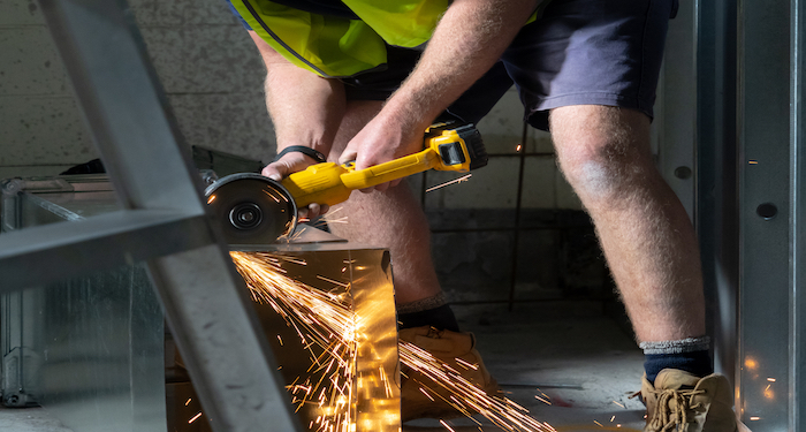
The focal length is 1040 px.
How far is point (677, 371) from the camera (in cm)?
138.2
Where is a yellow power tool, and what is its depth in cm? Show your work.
Pixel: (329, 186)
Edges: (217, 216), (481, 142)
Size in the image = sqrt((481 - 217)**2 + (216 - 142)**2) = 274 px
Actual size ~ 37.1 cm
Distance = focal length * actual size / size in the image = 1040 * 37.1 / 274 = 140.8 cm
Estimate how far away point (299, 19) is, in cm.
160.7
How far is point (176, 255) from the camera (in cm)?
84.4
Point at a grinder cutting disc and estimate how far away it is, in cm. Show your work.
Pixel: (251, 209)
Edges: (205, 191), (295, 224)
Size in the image = sqrt((295 - 205)**2 + (224 - 191)**2) = 96 px
Actual size ~ 12.6 cm
Distance = focal length * actual size / size in the image = 1040 * 12.6 / 96 = 136.5 cm
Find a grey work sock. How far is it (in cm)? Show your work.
Pixel: (677, 356)
Edges: (645, 358), (709, 355)
Size in the image = sqrt((709 - 645)**2 + (358 - 355)**2) = 64 px
Actual size ~ 8.7 cm
Distance = focal length * actual size / size in the image = 1040 * 8.7 / 64 = 141.4 cm
